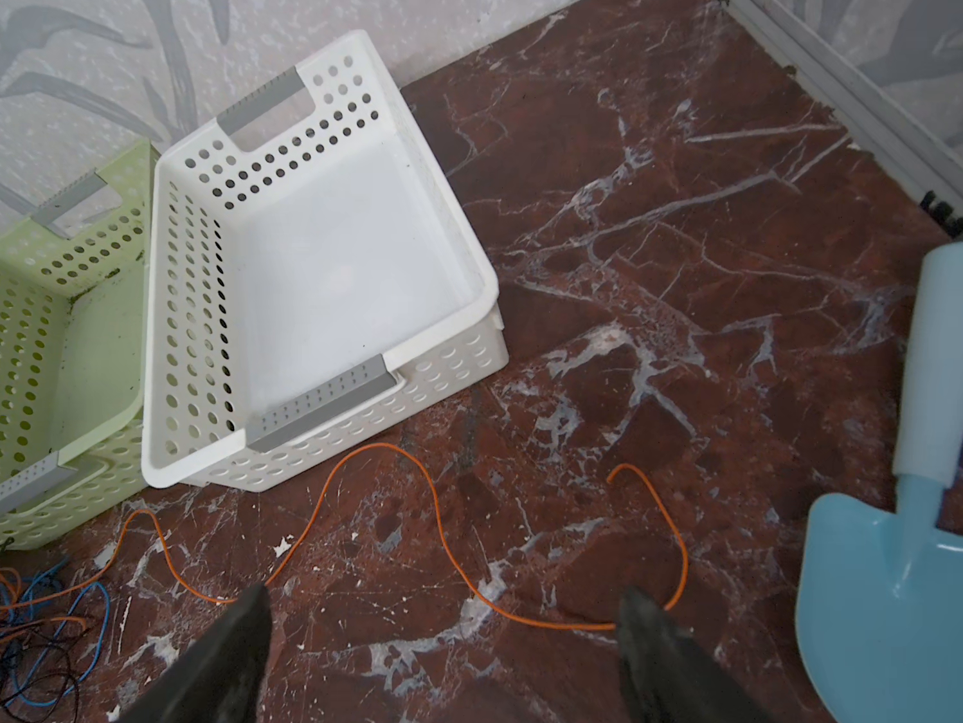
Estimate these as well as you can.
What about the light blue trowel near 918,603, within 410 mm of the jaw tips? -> yes
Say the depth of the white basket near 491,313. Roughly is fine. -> The white basket near 491,313 sits about 221 mm away.
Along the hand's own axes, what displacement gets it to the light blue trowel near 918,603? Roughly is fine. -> The gripper should go 186 mm right, 68 mm down and 50 mm forward.
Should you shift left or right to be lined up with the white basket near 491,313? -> Looks like right.
